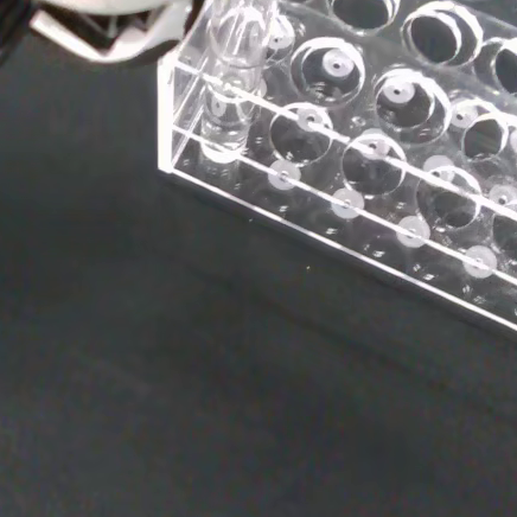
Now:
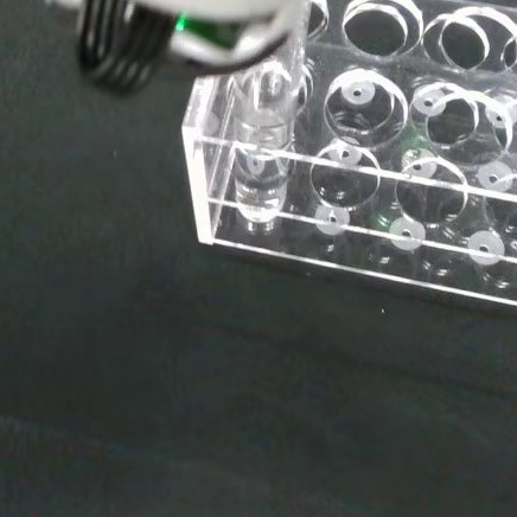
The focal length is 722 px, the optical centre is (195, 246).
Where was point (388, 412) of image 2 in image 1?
[289, 356]
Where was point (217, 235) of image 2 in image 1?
[176, 165]
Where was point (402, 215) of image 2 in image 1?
[344, 182]
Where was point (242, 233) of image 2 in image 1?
[200, 168]
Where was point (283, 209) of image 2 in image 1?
[243, 153]
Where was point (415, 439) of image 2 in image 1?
[306, 385]
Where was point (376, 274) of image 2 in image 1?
[311, 234]
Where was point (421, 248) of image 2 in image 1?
[357, 218]
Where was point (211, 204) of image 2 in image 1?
[176, 133]
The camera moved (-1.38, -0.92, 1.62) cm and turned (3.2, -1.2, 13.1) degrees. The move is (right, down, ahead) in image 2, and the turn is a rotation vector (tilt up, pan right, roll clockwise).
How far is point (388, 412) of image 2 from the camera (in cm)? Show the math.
In image 1: (289, 356)
Lens distortion: small
With the camera's turn undone = (289, 356) rotated by (-3.2, 1.2, -13.1) degrees = (333, 371)
Parallax in x = 333 − 388 = -55 px
Pixels from centre = 333 − 195 = 138 px
Depth = (focal length × move right − pixels from centre × move ahead) / parallax = (722 × (-1.38) − 138 × 1.62) / (-55) = (-996.36 − 223.56) / (-55) = -1219.92 / (-55) = 22.2 cm
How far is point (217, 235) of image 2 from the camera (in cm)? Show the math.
In image 1: (176, 165)
Lens distortion: small
With the camera's turn undone = (176, 165) rotated by (-3.2, 1.2, -13.1) degrees = (178, 210)
Parallax in x = 178 − 217 = -39 px
Pixels from centre = 178 − 195 = -17 px
Depth = (focal length × move right − pixels from centre × move ahead) / parallax = (722 × (-1.38) − (-17) × 1.62) / (-39) = (-996.36 − (-27.54)) / (-39) = -968.82 / (-39) = 24.8 cm
